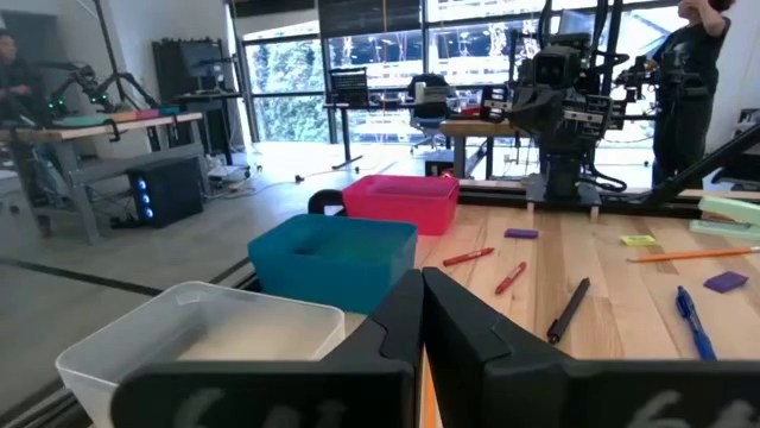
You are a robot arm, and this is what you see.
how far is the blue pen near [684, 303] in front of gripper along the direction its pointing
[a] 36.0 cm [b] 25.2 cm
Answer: b
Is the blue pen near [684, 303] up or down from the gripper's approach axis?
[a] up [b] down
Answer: b
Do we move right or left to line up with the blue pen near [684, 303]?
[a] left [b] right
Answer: b
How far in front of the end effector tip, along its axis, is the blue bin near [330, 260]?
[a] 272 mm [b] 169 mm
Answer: a
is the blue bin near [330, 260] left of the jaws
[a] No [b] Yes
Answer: b
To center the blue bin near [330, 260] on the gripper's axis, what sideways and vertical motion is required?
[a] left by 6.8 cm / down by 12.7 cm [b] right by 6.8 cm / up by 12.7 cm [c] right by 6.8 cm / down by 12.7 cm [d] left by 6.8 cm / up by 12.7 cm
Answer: a
